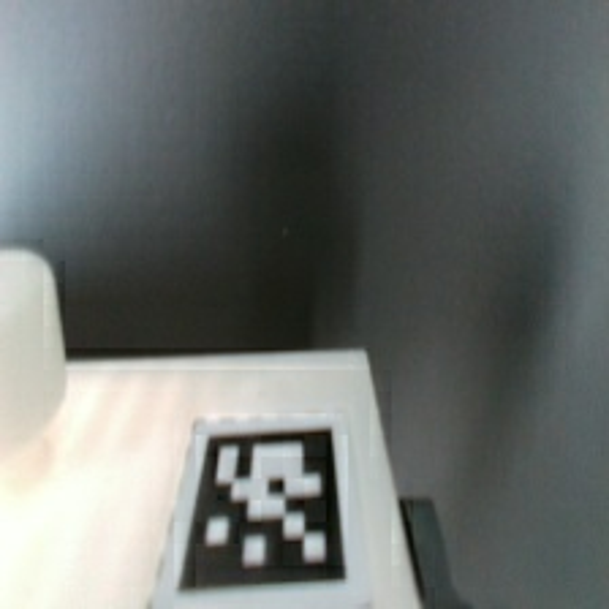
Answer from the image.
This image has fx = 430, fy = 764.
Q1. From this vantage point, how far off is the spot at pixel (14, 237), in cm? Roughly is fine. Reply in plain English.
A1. The spot at pixel (14, 237) sits 10 cm from the camera.

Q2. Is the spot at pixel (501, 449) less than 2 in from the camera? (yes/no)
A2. No

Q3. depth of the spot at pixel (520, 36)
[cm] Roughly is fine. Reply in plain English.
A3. The range from the camera to the spot at pixel (520, 36) is 9 cm.

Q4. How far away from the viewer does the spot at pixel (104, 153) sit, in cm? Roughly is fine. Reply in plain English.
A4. From the viewpoint of this photo, the spot at pixel (104, 153) is 9 cm away.

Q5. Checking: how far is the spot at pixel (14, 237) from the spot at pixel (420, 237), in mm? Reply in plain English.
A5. The spot at pixel (14, 237) and the spot at pixel (420, 237) are 90 mm apart.

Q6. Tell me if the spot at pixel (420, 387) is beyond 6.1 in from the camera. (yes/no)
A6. No

